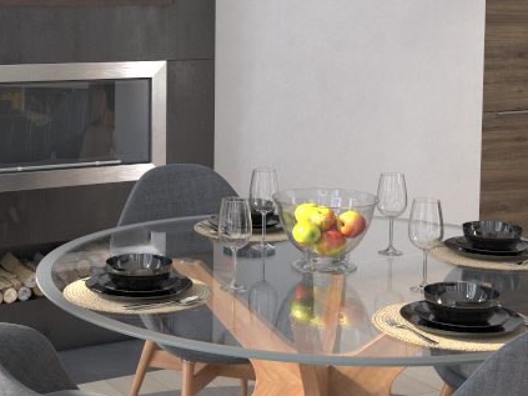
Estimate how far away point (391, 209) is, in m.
3.011
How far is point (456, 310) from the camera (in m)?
2.346
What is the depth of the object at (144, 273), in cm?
264.3
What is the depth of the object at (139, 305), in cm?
265.1
